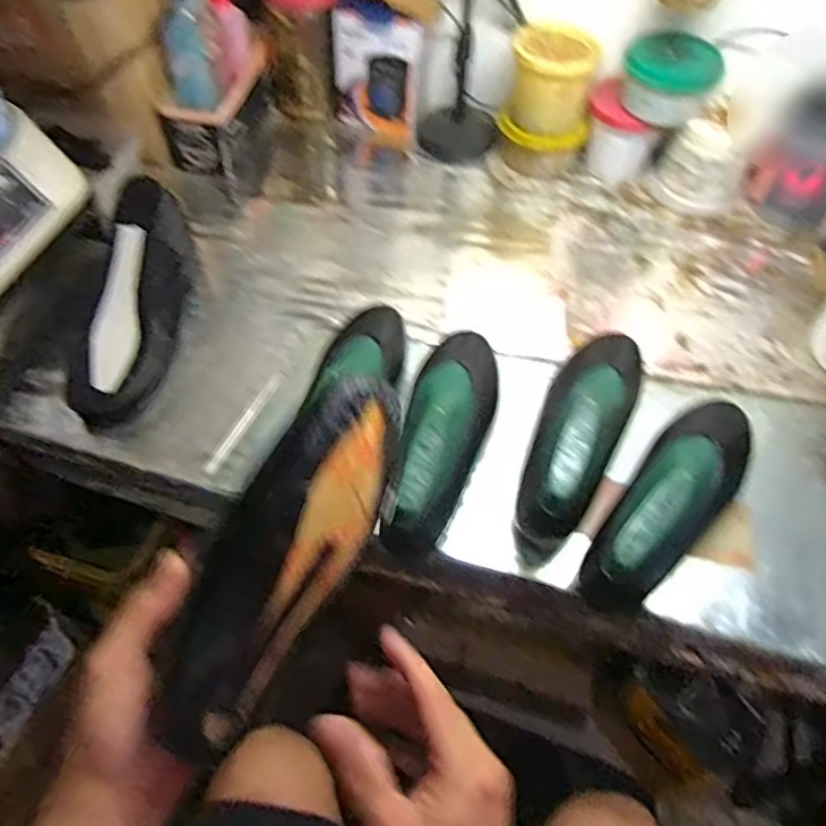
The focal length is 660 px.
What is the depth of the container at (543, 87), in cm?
82.1
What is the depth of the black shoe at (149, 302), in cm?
67.0
